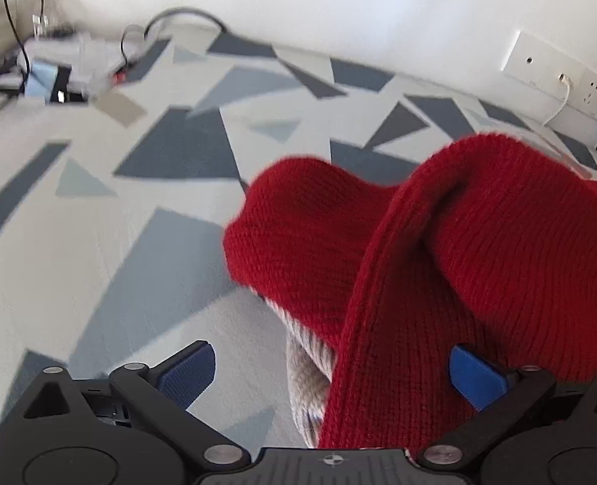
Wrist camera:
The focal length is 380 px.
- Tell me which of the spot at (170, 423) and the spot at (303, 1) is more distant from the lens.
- the spot at (303, 1)
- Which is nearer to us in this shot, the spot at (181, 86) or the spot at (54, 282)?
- the spot at (54, 282)
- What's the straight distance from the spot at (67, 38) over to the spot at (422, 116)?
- 0.542m
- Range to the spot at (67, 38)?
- 0.431m
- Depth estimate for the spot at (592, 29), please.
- 0.415m
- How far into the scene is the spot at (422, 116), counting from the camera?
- 0.422m
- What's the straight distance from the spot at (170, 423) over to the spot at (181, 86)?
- 0.398m
